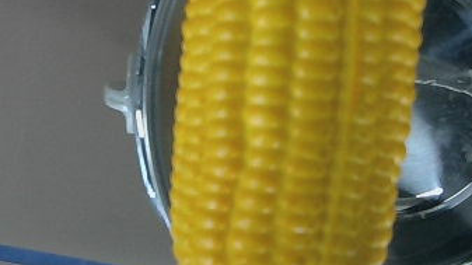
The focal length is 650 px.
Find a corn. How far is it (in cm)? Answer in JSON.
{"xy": [301, 32], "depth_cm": 12.9}
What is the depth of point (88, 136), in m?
0.395
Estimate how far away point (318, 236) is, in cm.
13.1
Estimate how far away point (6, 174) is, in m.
0.397
